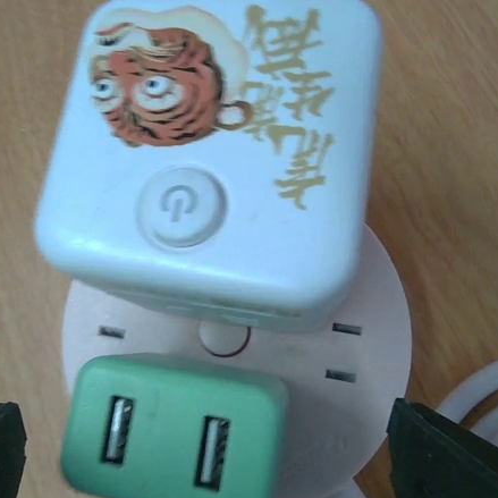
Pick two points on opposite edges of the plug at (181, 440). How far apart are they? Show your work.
Actual span ≈ 3.9 cm
Endpoints: (68, 421), (279, 457)
Apparent span = sqrt((279 - 68)^2 + (457 - 421)^2) = 214 px
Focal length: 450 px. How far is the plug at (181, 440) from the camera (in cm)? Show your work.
Distance = focal length * actual span / apparent span = 450 * 3.9 / 214 = 8.2 cm
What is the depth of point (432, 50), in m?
0.160
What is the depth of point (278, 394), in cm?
8.2
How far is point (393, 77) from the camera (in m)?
0.161
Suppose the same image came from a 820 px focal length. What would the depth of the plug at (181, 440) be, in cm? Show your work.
Distance = focal length * actual span / apparent span = 820 * 3.9 / 214 = 14.9 cm
